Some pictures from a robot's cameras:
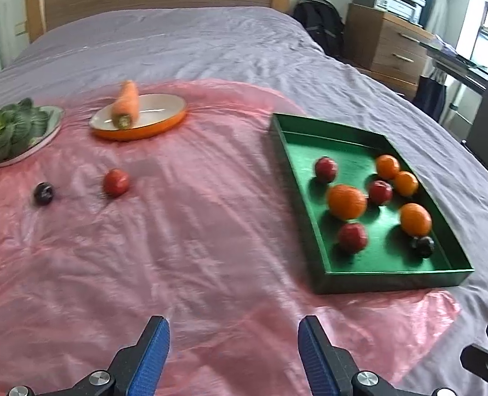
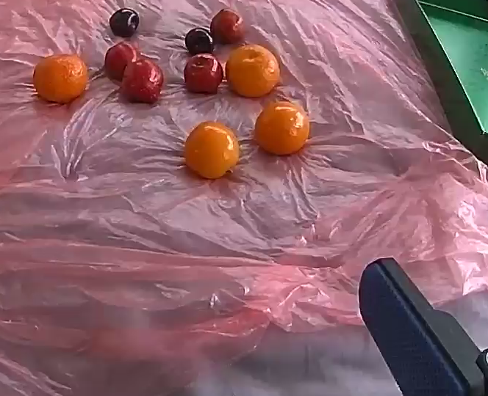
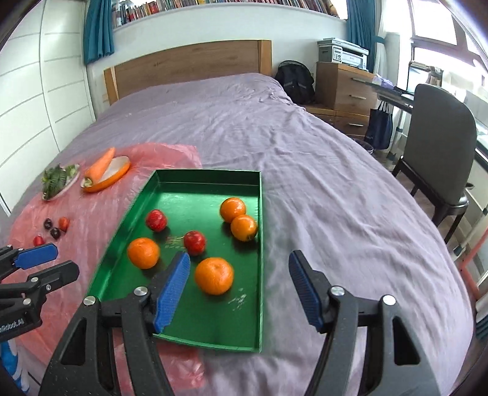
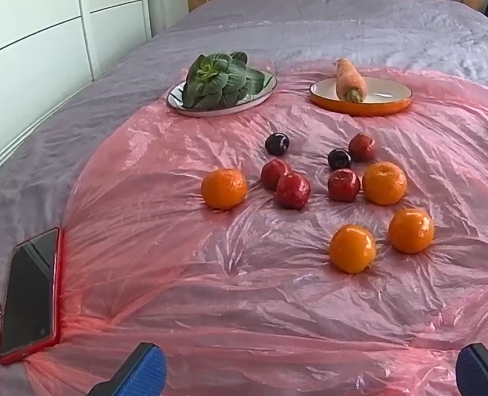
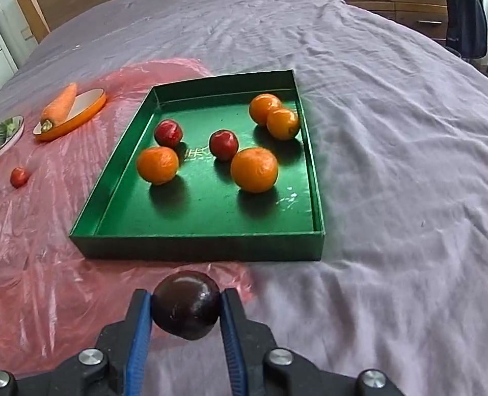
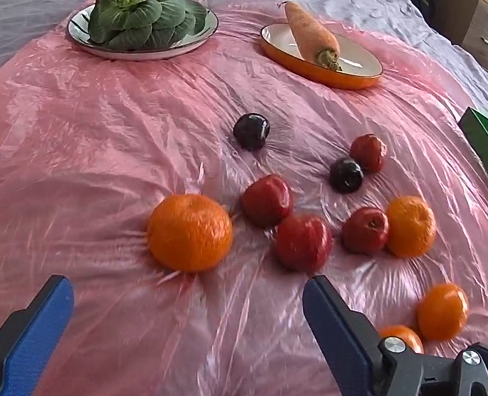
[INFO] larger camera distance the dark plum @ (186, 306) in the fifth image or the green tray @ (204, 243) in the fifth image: the green tray
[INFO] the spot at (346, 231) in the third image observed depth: 25.8 centimeters
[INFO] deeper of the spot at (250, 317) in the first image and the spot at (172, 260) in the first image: the spot at (172, 260) in the first image
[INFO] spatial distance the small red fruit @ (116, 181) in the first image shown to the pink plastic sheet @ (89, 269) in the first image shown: 11.3 centimeters
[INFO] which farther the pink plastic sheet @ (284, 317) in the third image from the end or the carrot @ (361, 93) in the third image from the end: the carrot
